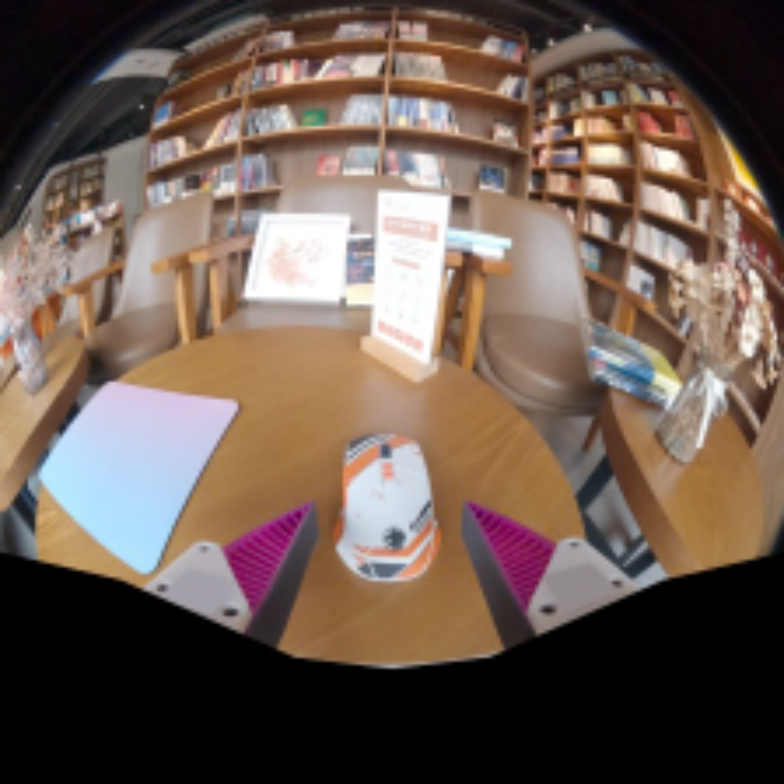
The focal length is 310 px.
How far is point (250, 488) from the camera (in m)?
0.219
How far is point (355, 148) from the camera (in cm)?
130.4
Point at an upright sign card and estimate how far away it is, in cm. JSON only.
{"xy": [411, 281], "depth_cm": 32.7}
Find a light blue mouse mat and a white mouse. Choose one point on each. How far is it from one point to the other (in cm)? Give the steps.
Light blue mouse mat: at (138, 467), depth ≈ 20.6 cm
White mouse: at (386, 505), depth ≈ 18.2 cm
Gap across the image ≈ 23.8 cm
Depth gap = 20.6 − 18.2 = 2.4 cm
Straight-line distance = √(gap across the image² + depth gap²) = √(23.8² + 2.4²) = 23.9 cm
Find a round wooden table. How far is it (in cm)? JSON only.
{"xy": [316, 386], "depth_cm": 33.8}
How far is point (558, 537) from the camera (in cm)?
20.0
